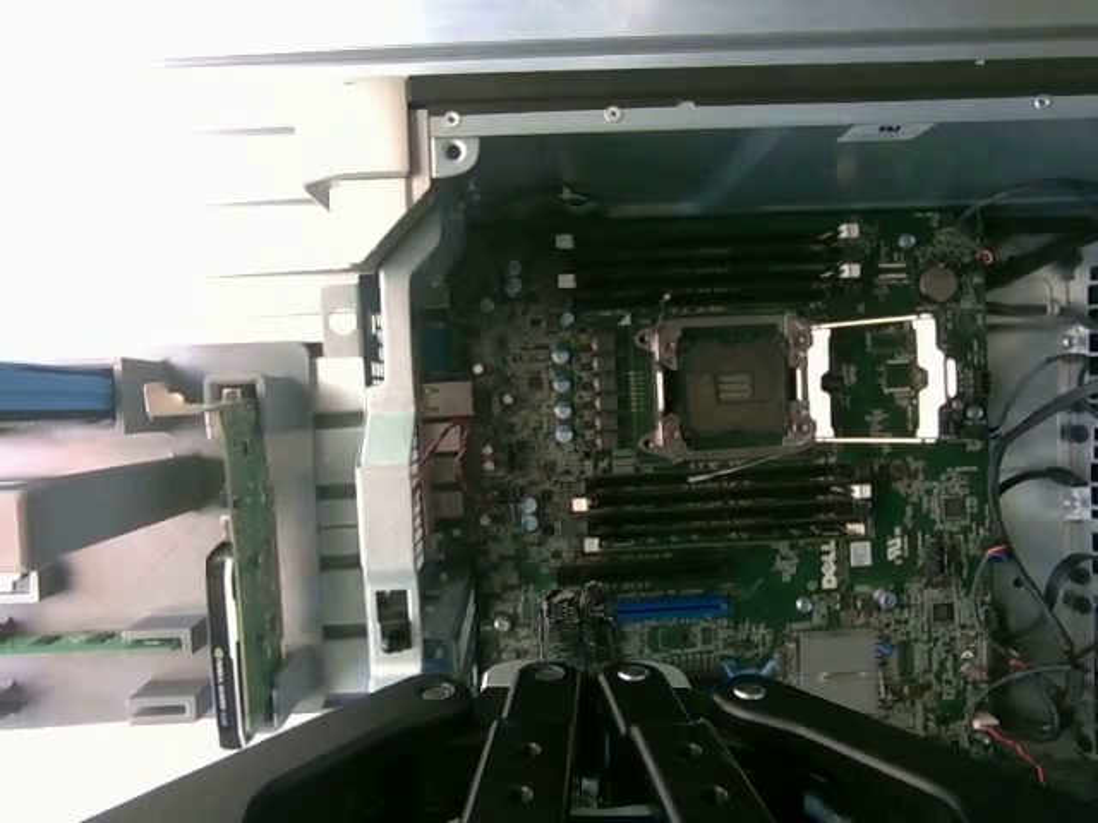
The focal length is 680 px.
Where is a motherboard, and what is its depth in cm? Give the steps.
Location: (704, 438)
Endpoints: (430, 481), (983, 477)
Apparent size = sqrt((983 - 430)^2 + (481 - 477)^2) = 553 px
True size: about 30.1 cm
Distance from the camera = focal length * true size / apparent size = 680 * 30.1 / 553 = 37.0 cm
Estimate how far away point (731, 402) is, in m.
0.360
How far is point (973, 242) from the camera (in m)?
0.356
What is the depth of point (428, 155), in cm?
20.7
